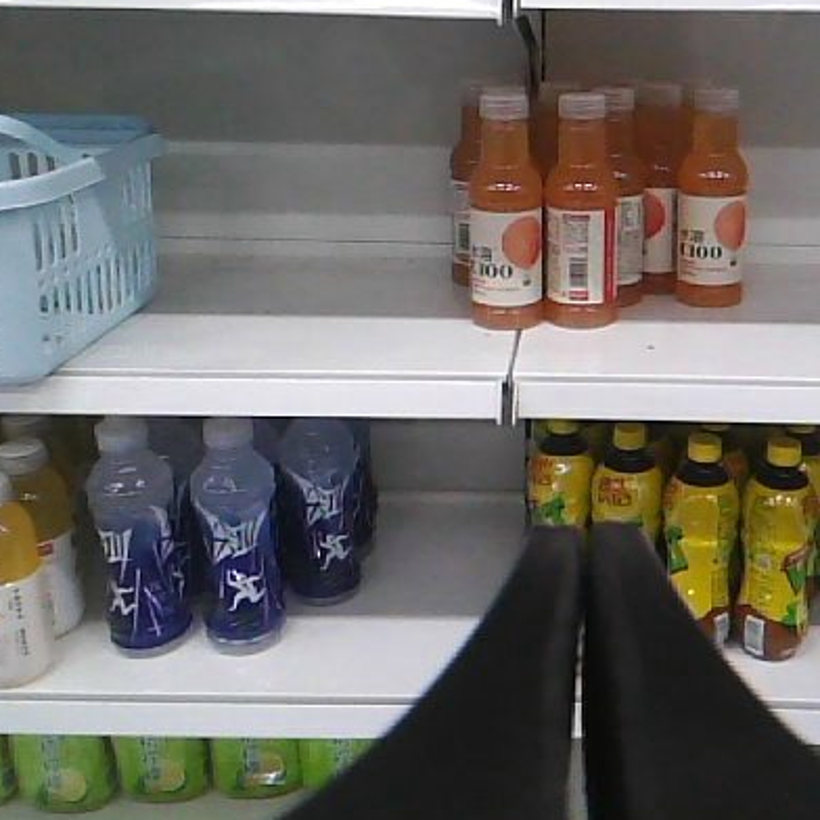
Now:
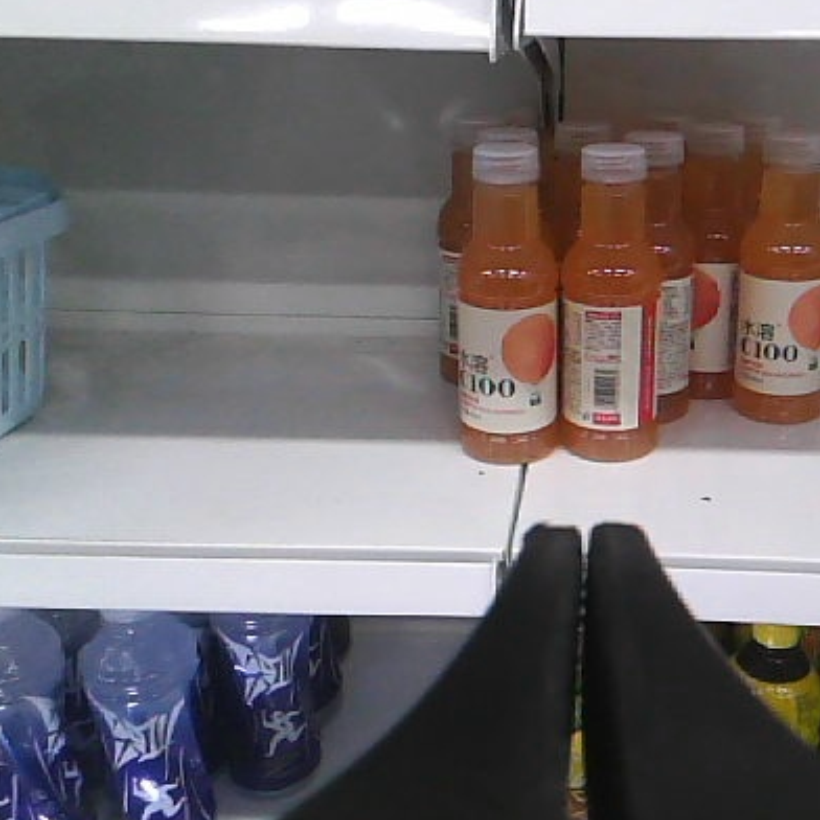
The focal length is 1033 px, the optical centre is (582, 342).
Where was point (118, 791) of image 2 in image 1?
[215, 583]
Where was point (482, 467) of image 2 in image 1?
[487, 332]
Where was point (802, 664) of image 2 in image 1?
[723, 475]
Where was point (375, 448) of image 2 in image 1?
[408, 322]
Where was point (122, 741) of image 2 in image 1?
[220, 541]
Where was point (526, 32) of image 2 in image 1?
[521, 7]
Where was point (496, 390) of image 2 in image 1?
[498, 273]
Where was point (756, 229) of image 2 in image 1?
[689, 159]
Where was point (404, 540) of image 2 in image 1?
[435, 369]
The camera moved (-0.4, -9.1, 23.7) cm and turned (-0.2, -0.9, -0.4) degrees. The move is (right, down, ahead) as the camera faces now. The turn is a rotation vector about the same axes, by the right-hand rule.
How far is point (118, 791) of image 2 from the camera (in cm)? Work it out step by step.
Match in image 1: (215, 583)
Lens distortion: small
With the camera's turn undone = (215, 583) rotated by (0.2, 0.9, 0.4) degrees = (232, 575)
Shift in y = 575 - 791 = -216 px
Pixels from centre = 575 - 342 = 233 px
Depth = (focal length * move down - pixels from centre * move ahead) / shift = (1033 * (-9.1) - 233 * 23.7) / (-216) = (-9400.3 - 5522.1) / (-216) = -14922.4 / (-216) = 69.1 cm
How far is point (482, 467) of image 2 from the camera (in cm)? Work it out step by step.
Match in image 1: (487, 332)
Lens distortion: small
With the camera's turn undone = (487, 332) rotated by (0.2, 0.9, 0.4) degrees = (503, 328)
Shift in y = 328 - 467 = -139 px
Pixels from centre = 328 - 342 = -14 px
Depth = (focal length * move down - pixels from centre * move ahead) / shift = (1033 * (-9.1) - (-14) * 23.7) / (-139) = (-9400.3 - (-331.8)) / (-139) = -9068.5 / (-139) = 65.2 cm
